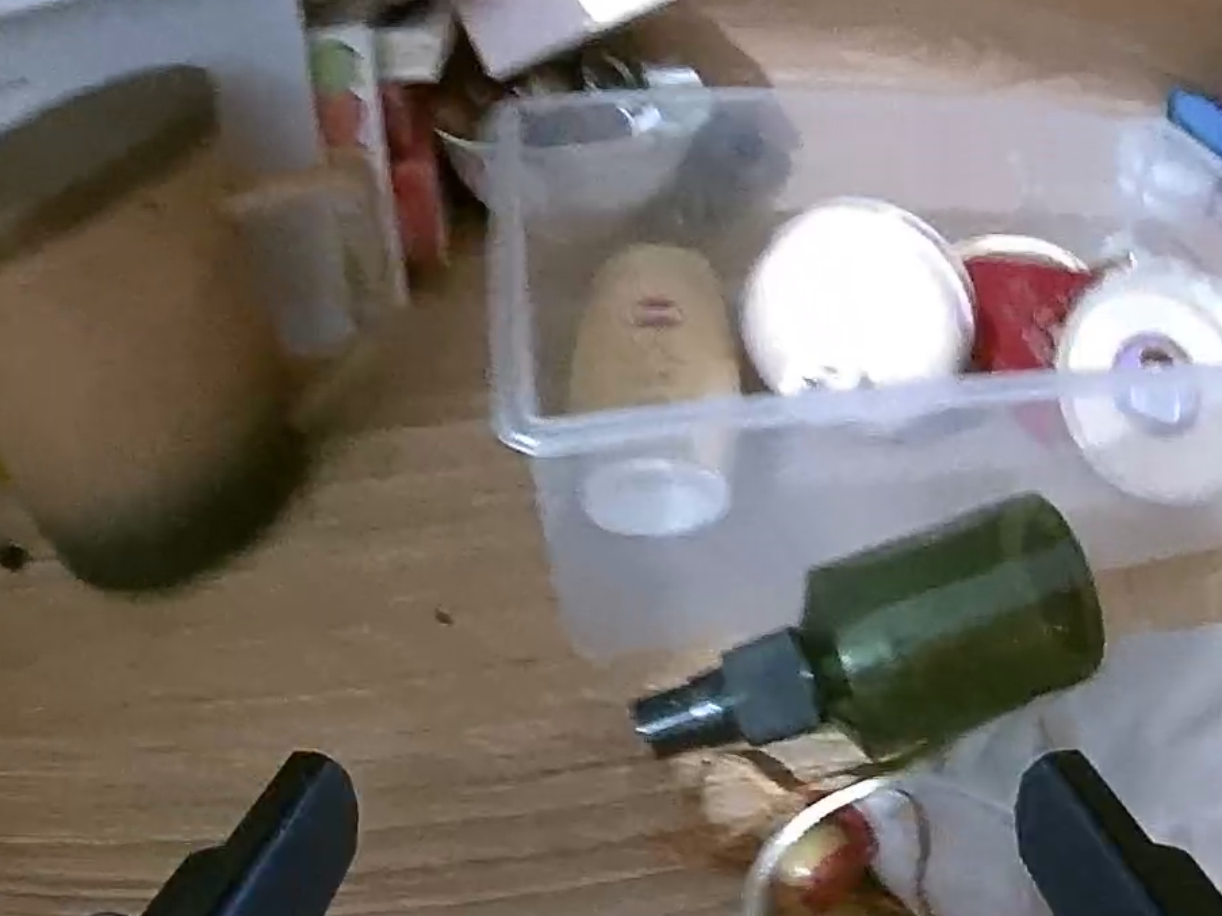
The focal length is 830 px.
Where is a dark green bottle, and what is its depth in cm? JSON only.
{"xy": [933, 633], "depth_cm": 14.7}
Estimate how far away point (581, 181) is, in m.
0.26
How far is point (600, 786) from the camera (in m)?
0.17
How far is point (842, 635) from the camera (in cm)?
14.9
